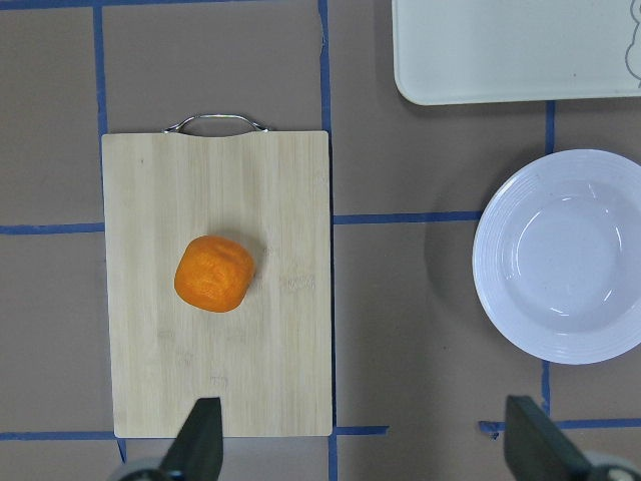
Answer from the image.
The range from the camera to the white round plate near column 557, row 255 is 503 mm.
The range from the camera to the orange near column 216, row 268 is 435 mm.
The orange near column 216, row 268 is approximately 68 mm in width.
